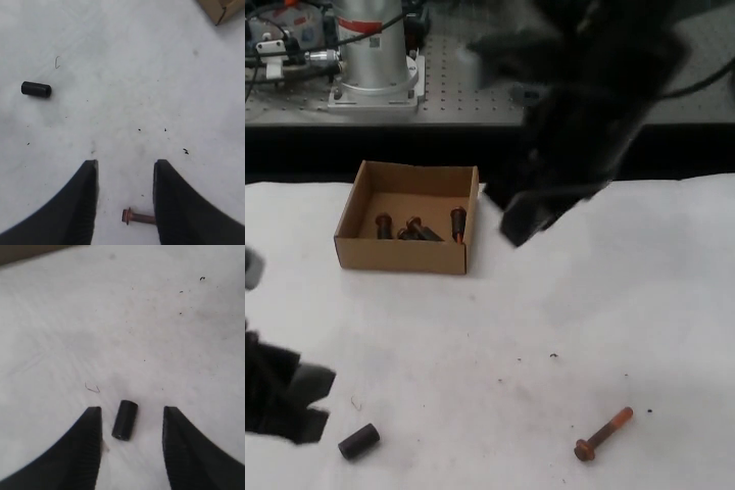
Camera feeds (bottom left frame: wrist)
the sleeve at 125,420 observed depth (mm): 232
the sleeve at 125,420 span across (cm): 2
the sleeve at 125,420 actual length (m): 0.04
